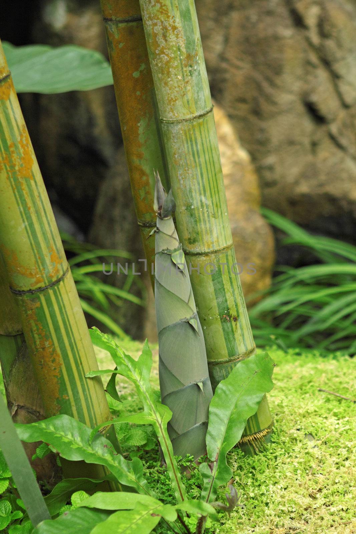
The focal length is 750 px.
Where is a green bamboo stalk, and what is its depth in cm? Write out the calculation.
Position in the image: (179, 337)
Endpoints: (155, 173), (196, 457)
Apparent span = sqrt((196 - 155)^2 + (457 - 173)^2) = 287 px
True span: about 42.9 cm
Depth = focal length * true span / apparent span = 750 * 42.9 / 287 = 112.1 cm
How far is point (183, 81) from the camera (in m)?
1.08
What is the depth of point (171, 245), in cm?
110.9
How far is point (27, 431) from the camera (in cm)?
104.4
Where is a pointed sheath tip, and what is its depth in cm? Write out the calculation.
Position in the image: (158, 194)
Endpoints: (157, 171), (159, 216)
Apparent span = sqrt((159 - 157)^2 + (216 - 171)^2) = 45 px
True span: about 6.5 cm
Depth = focal length * true span / apparent span = 750 * 6.5 / 45 = 108.3 cm
